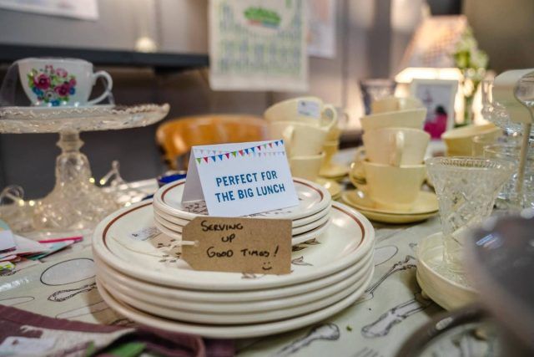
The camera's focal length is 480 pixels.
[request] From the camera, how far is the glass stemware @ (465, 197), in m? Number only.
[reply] 0.465
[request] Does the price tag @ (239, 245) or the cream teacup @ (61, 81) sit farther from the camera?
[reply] cream teacup
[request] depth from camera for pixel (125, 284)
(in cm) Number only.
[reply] 38.4
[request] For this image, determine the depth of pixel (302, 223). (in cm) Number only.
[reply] 44.6
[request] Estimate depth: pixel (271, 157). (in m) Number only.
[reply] 0.514
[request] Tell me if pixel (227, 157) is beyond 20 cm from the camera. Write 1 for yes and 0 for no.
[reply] 1
